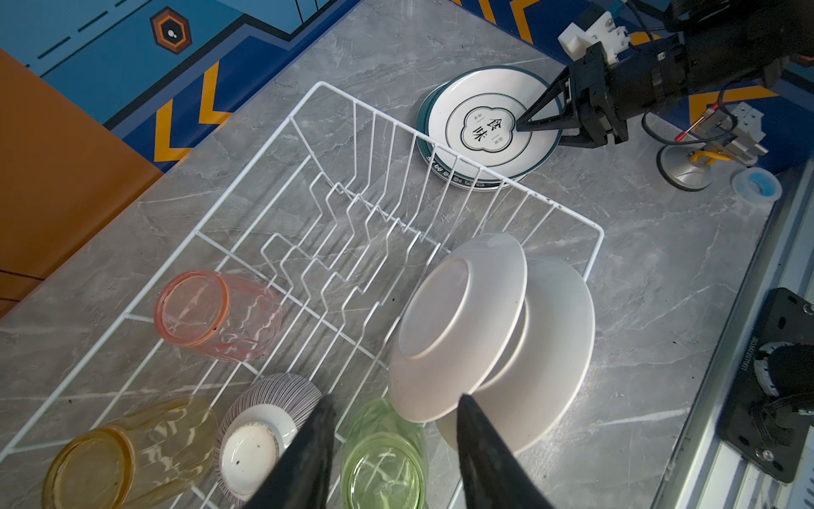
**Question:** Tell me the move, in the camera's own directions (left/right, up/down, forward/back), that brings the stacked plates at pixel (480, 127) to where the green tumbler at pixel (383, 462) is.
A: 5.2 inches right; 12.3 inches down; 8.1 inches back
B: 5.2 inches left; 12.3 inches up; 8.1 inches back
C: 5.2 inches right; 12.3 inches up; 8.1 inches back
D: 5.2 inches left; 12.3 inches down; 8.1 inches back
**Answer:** D

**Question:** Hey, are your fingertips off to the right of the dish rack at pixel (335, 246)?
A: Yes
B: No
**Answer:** A

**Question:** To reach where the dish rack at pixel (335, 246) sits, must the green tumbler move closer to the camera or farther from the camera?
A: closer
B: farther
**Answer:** B

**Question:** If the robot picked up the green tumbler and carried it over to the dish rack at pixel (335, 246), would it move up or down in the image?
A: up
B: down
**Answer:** A

